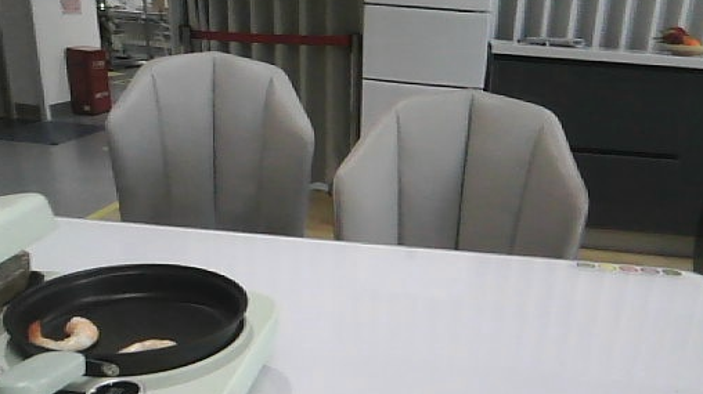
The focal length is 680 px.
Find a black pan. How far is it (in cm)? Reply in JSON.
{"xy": [193, 307], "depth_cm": 56.1}
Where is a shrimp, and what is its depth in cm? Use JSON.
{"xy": [82, 332], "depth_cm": 48.6}
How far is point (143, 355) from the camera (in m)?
0.440
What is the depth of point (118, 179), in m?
1.652
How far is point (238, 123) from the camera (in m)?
1.744
